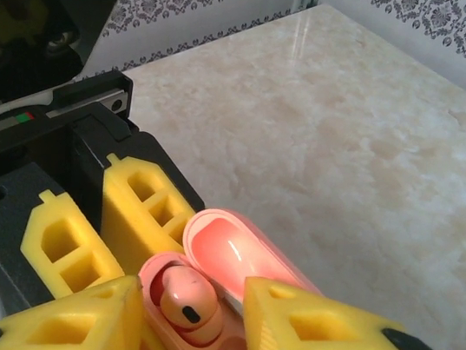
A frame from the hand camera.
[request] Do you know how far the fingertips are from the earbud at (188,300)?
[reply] My estimate: 0.1 in.
